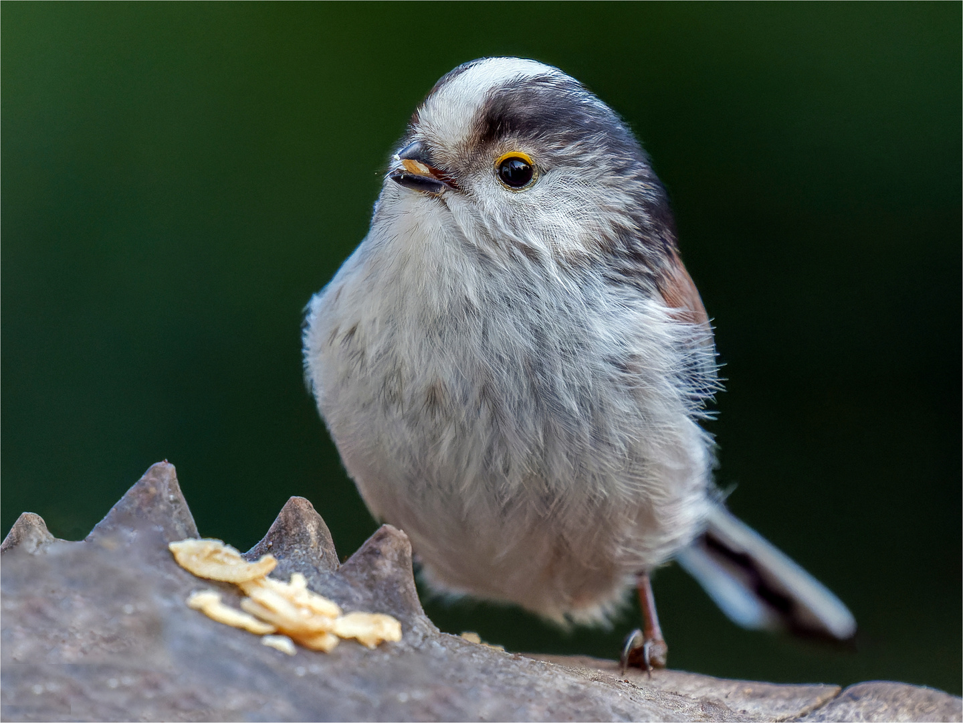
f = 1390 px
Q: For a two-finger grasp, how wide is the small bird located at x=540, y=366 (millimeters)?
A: 40
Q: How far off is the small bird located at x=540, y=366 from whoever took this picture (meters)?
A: 0.137
